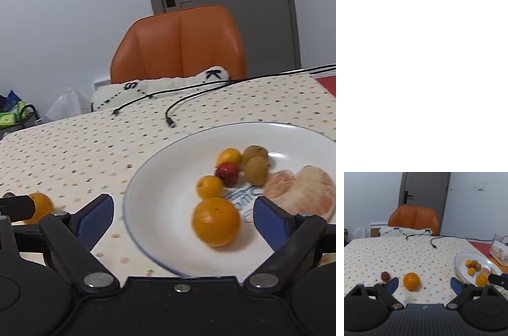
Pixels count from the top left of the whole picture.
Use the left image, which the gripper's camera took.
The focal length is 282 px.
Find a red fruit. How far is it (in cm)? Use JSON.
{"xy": [227, 172], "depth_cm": 26.9}
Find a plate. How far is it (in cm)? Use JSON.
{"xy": [325, 147], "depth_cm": 24.9}
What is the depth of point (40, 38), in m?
1.661
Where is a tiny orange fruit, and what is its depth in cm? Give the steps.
Pixel: (210, 186)
Opposite edges: (196, 189), (223, 184)
Size in the image = √((223 − 196)² + (189 − 184)²) = 27 px
Real size ≈ 2.6 cm
Depth = focal length × real size / size in the image = 282 × 2.6 / 27 = 27.2 cm
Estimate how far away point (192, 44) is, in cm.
90.2
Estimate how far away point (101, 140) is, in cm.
45.4
